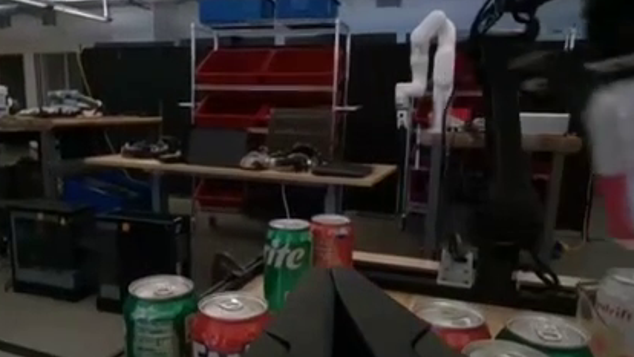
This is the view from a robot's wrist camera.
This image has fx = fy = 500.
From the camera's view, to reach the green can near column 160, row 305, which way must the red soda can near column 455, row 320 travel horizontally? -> left
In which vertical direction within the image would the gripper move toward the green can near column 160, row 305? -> down
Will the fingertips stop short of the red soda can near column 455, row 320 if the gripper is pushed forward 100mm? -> yes
